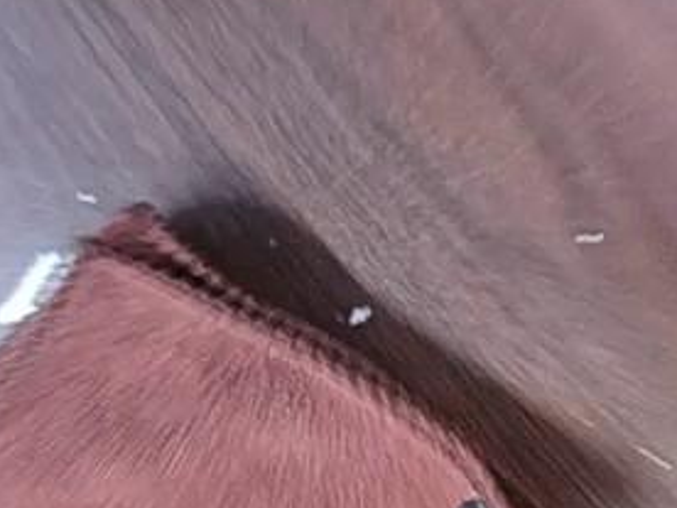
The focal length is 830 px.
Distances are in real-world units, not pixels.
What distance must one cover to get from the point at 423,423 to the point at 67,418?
9.4 centimetres

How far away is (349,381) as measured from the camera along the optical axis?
19.1 centimetres

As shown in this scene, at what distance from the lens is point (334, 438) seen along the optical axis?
191mm

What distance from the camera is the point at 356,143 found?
0.196 meters

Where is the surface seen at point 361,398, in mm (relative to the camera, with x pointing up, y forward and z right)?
(-33, 190, 5)

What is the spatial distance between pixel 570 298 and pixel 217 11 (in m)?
0.115

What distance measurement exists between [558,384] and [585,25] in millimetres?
81

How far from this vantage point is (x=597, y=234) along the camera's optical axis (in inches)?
6.99

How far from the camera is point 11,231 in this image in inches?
8.78

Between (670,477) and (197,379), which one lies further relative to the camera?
(197,379)

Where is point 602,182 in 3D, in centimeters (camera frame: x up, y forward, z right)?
(1.5, 17.8, 5.8)

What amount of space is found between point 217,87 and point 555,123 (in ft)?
0.280

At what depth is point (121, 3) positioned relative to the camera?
0.219 m

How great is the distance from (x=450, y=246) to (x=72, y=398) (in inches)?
4.17

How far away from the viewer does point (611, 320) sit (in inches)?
6.89

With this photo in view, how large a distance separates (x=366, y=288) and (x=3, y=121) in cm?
11.9

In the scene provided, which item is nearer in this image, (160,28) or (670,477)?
(670,477)

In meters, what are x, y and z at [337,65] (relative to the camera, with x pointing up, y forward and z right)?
(0.046, 0.198, 0.000)

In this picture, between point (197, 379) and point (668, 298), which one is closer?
point (668, 298)

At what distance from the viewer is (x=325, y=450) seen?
0.191 m

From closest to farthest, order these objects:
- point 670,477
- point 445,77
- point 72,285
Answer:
point 670,477 → point 445,77 → point 72,285

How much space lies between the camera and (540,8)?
0.185 metres

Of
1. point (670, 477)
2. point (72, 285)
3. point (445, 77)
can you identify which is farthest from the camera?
point (72, 285)
